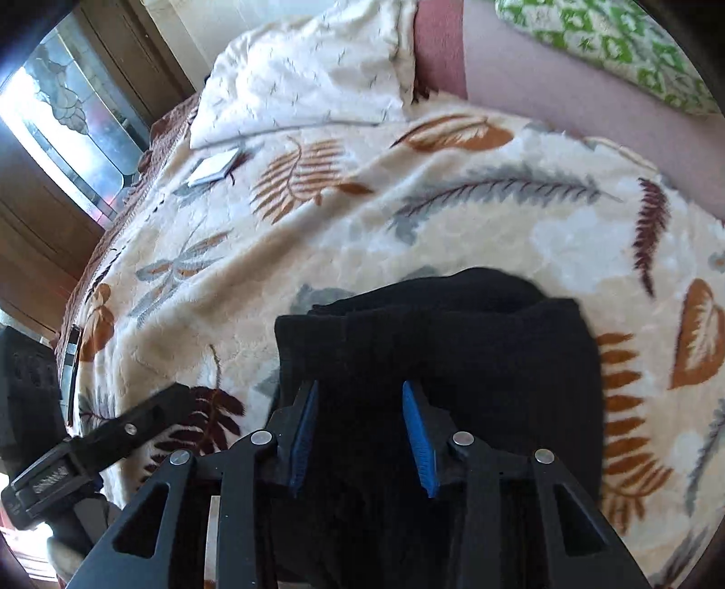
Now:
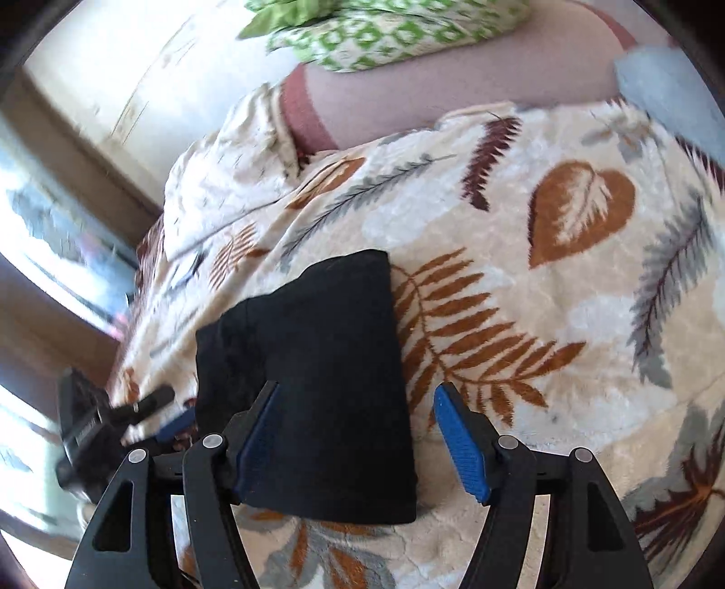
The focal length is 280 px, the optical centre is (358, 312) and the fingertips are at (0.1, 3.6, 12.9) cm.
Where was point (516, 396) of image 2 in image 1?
[634, 511]
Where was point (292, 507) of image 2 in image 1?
out of view
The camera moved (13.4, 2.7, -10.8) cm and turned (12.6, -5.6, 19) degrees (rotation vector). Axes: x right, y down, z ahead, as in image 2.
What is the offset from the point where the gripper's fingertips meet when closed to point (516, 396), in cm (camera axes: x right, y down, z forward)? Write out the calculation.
Match in image 1: (634, 511)
Lens distortion: too large to triangulate
Depth by eye ≈ 14.0 cm
Right of the camera ≈ 9.3 cm
Down from the camera ≈ 4.9 cm
Offset = (right, down, depth) - fingertips = (9.3, 4.9, 14.0) - (0.1, 3.6, 12.9) = (9.2, 1.3, 1.1) cm
If I closed now, would that point be between the fingertips? no
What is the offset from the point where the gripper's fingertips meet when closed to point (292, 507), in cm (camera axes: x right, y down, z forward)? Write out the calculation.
Match in image 1: out of view, so can't triangulate
Depth by eye ≈ 14.1 cm
Right of the camera ≈ -4.2 cm
Down from the camera ≈ 12.3 cm
Offset = (right, down, depth) - fingertips = (-4.2, 12.3, 14.1) - (0.1, 3.6, 12.9) = (-4.3, 8.7, 1.2) cm
If I closed now, would that point be between the fingertips? no
